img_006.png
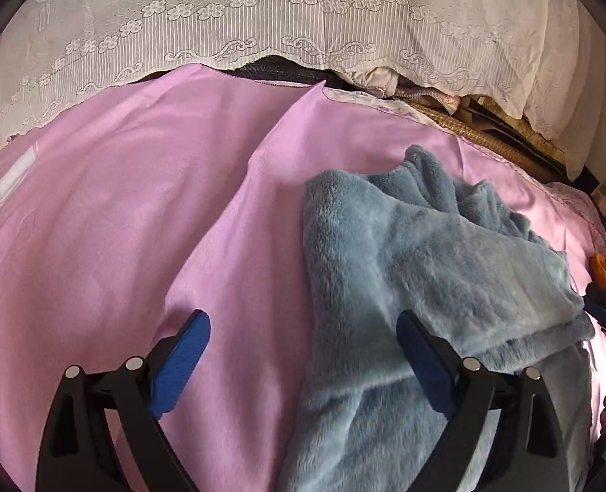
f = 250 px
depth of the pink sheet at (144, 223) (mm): 157
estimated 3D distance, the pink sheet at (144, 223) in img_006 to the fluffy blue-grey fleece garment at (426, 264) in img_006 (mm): 203
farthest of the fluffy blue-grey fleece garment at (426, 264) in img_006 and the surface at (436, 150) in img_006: surface at (436, 150) in img_006
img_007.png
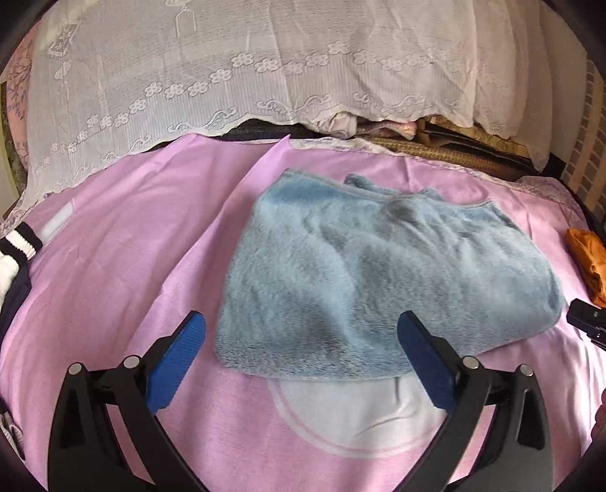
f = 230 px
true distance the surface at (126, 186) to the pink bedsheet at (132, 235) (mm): 169
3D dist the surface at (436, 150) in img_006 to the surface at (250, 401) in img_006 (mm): 342
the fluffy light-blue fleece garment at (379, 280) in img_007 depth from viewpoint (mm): 165
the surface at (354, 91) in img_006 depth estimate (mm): 417
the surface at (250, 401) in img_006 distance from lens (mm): 102
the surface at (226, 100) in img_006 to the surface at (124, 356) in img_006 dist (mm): 326
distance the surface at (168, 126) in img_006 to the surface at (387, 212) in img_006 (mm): 258
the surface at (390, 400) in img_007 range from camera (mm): 117
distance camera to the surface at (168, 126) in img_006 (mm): 236
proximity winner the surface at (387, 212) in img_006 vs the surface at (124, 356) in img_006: surface at (124, 356) in img_006
